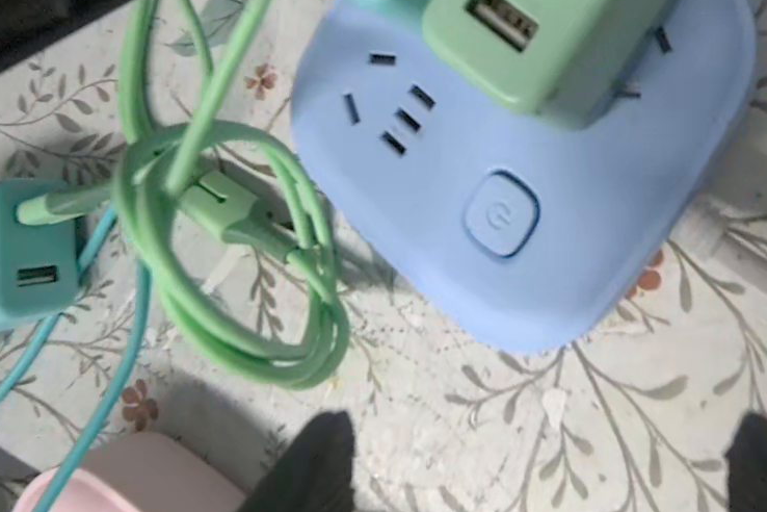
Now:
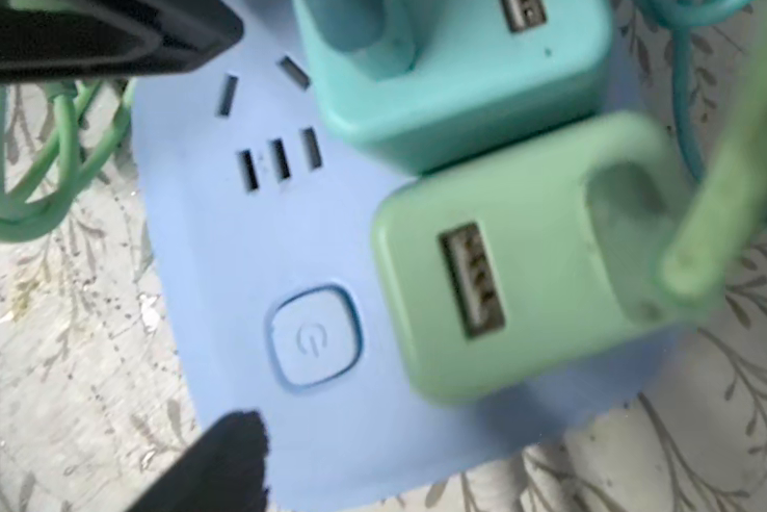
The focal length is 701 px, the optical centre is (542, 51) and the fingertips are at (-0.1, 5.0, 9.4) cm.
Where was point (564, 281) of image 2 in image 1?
out of view
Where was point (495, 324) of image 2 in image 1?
[531, 30]
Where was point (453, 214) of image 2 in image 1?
out of view
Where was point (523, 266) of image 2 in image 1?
out of view
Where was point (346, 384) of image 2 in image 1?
[541, 231]
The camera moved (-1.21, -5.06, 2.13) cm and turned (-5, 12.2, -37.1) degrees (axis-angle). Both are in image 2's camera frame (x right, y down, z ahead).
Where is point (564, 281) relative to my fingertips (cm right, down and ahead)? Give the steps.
In image 1: out of view, so can't triangulate
Estimated depth ≈ 8.6 cm
Right of the camera ≈ 0.3 cm
Down from the camera ≈ 2.6 cm
Offset = (right, down, depth) − fingertips = (0.3, 2.6, 8.6) − (-0.1, 5.0, 9.4) = (0.4, -2.4, -0.8) cm
Would the fingertips close on that exact spot? no
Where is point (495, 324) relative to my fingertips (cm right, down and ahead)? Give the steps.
In image 1: (531, 30)
Lens distortion: small
Without the rotation = (531, 30) rotated by (5, -12.2, 37.1) degrees = (424, -79)
Parallax in y = -79 − 324 = -403 px
Pixels from centre = -79 − 51 = -130 px
Depth = (focal length × move down − pixels from centre × move ahead) / parallax = (701 × (-5.06) − (-130) × 2.13) / (-403) = (-3547.06 − (-276.9)) / (-403) = -3270.16 / (-403) = 8.1 cm
Right of the camera ≈ -0.5 cm
Down from the camera ≈ 3.0 cm
Offset = (right, down, depth) − fingertips = (-0.5, 3.0, 8.1) − (-0.1, 5.0, 9.4) = (-0.4, -2.0, -1.3) cm
Would the fingertips close on that exact spot? no
